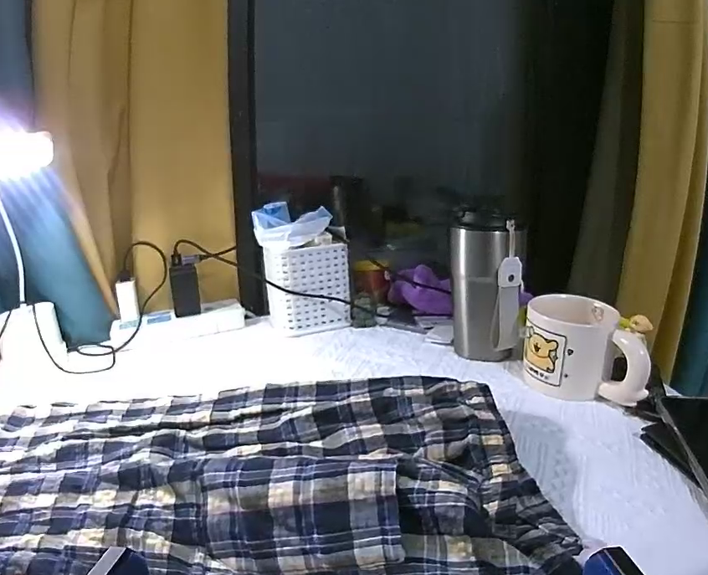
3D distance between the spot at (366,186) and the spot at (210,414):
0.451 metres
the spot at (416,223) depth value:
0.814 metres
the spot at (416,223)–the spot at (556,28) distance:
0.446 metres
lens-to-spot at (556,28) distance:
0.782 metres
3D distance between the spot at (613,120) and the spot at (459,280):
0.463 metres
